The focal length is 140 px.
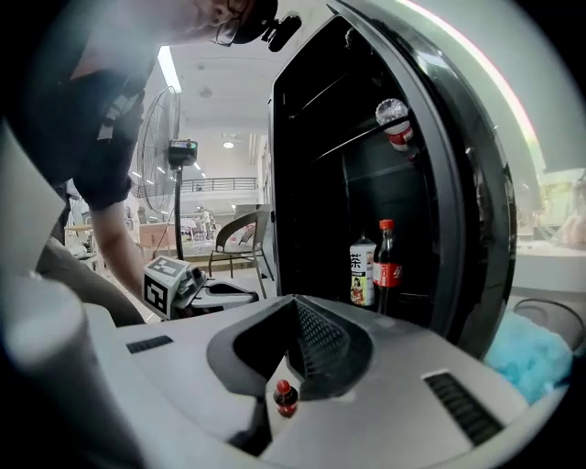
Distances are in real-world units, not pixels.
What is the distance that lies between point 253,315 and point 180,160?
1028mm

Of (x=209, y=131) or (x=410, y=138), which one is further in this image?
(x=209, y=131)

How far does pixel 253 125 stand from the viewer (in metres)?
2.555

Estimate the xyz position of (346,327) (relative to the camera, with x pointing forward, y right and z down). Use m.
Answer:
(0.067, 0.029, 0.056)

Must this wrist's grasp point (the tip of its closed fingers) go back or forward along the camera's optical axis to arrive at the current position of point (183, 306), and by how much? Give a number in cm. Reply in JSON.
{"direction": "forward", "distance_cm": 4.2}

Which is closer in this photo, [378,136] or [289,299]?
[289,299]

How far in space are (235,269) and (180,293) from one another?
183.8 centimetres

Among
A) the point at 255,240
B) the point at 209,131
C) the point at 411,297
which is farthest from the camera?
the point at 209,131

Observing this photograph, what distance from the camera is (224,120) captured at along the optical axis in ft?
7.610

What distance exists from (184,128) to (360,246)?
367.4cm

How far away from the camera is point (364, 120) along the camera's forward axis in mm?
404

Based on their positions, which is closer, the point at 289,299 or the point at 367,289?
the point at 289,299

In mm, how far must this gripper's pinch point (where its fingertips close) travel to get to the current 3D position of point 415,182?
458

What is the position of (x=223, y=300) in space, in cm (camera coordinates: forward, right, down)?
(17.8, -10.7, 10.5)

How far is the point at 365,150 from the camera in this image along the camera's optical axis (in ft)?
1.419

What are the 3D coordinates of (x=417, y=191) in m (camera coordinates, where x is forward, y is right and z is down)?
(0.321, 0.352, -0.111)

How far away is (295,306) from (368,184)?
486mm

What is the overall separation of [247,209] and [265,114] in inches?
85.77

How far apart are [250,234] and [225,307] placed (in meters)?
1.248

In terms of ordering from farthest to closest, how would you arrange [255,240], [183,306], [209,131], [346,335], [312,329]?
1. [209,131]
2. [255,240]
3. [183,306]
4. [312,329]
5. [346,335]

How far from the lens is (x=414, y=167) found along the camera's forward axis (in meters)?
0.315

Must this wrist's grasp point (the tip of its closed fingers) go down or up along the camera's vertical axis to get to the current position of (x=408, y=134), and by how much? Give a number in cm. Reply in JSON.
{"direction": "up", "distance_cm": 24.3}

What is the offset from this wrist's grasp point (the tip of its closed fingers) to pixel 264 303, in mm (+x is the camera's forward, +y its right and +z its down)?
(-14, -16, 1)

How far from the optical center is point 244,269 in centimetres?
181.9

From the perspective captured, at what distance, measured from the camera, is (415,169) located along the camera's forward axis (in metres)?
0.314

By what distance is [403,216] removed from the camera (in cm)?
36.3

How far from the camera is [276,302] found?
94mm
